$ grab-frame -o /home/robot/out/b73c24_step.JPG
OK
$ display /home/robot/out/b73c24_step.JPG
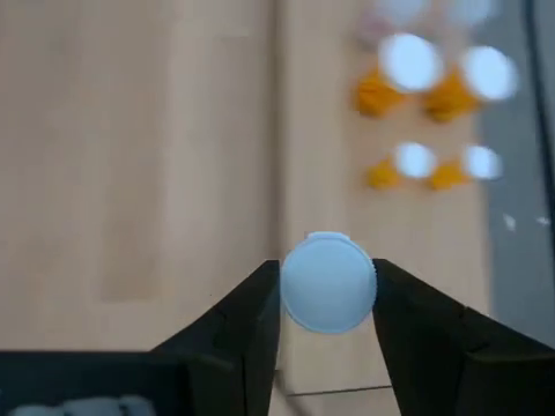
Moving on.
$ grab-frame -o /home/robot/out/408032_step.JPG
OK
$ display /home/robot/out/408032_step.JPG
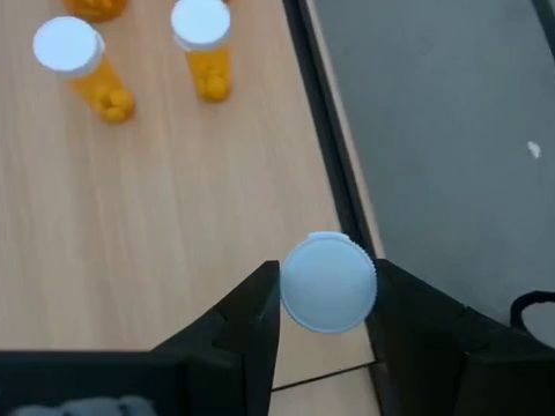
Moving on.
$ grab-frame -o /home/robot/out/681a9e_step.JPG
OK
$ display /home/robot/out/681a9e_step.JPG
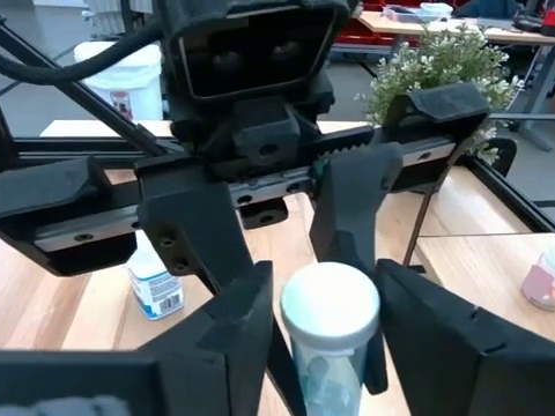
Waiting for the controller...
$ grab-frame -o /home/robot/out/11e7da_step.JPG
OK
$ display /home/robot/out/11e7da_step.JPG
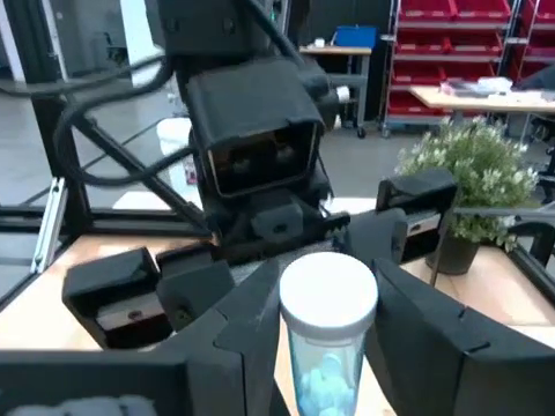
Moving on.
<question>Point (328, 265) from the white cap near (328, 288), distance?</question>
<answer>0.8 cm</answer>
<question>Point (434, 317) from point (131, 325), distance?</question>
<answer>13.2 cm</answer>
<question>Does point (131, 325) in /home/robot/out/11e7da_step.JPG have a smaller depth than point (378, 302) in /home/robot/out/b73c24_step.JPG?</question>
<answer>no</answer>
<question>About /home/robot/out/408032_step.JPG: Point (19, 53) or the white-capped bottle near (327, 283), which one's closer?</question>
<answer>the white-capped bottle near (327, 283)</answer>
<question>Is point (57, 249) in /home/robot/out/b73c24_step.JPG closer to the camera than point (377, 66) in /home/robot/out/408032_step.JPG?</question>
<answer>yes</answer>
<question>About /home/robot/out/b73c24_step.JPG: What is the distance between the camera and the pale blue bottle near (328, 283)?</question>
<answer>9.8 cm</answer>
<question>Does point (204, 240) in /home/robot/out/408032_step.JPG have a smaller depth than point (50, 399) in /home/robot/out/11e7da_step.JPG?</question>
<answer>no</answer>
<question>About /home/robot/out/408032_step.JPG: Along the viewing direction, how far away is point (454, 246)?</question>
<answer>112.2 cm</answer>
